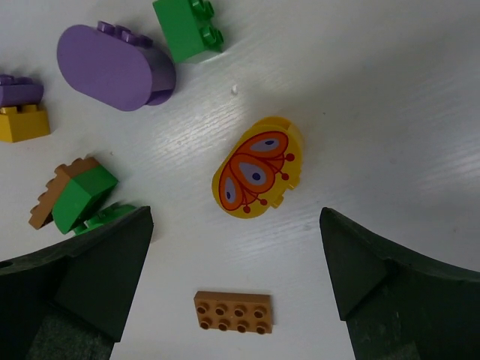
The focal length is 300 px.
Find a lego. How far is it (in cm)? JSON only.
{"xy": [110, 64], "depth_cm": 16.8}
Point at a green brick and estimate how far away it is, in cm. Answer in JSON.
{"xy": [190, 34], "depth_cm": 15.3}
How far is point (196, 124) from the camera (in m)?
0.202
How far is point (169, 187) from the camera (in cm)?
22.3
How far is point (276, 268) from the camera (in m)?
0.226
